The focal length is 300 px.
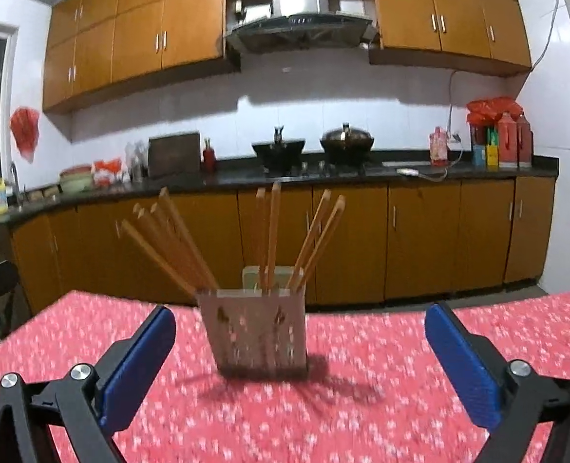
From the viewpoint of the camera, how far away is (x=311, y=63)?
1.790 meters

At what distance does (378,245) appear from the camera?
150.6cm

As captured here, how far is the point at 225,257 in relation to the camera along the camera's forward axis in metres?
1.606

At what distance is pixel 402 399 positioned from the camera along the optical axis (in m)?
0.314

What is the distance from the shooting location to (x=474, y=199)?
4.517 ft

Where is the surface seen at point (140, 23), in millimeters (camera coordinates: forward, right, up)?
(1451, -976, 1340)

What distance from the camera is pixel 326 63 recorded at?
5.840ft

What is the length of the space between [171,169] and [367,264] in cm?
146.2

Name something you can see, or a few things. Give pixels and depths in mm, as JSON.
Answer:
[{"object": "holder", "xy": [253, 332], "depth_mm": 358}]

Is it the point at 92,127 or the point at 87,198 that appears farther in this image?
the point at 92,127

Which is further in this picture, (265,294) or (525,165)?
(525,165)

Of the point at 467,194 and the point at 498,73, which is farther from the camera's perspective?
the point at 498,73

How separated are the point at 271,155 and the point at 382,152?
0.783 metres

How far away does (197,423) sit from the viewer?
0.301 m

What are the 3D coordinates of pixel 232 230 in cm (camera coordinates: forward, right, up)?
(155.6, -27.5, 0.4)

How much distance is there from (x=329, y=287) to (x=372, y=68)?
4.758 ft

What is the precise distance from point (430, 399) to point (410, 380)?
0.150 feet

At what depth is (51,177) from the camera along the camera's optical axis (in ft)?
6.280
